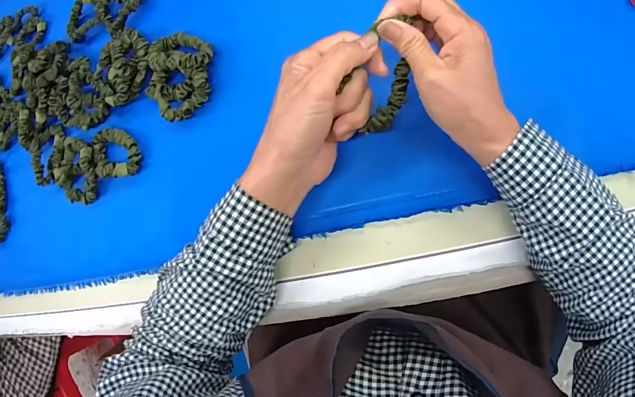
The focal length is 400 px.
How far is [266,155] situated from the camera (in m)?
0.27

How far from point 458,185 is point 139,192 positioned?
0.32 meters

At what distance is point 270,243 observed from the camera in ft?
0.98

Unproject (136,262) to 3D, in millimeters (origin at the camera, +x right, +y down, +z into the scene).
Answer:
(-200, 68, 406)

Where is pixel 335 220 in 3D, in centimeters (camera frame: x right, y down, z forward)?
(1.5, 1.8, 34.1)

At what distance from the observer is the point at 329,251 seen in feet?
1.12

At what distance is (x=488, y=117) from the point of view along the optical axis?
0.24 metres

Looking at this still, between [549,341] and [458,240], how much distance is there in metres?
0.24

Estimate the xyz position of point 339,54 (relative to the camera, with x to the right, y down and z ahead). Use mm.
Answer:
(13, -92, 244)

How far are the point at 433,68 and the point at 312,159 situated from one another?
0.330 ft

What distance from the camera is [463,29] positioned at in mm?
229

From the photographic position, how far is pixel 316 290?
0.34 meters

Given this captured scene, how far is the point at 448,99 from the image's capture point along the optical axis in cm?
23.9

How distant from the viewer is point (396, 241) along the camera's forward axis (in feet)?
1.08

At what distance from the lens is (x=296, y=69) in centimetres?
26.9
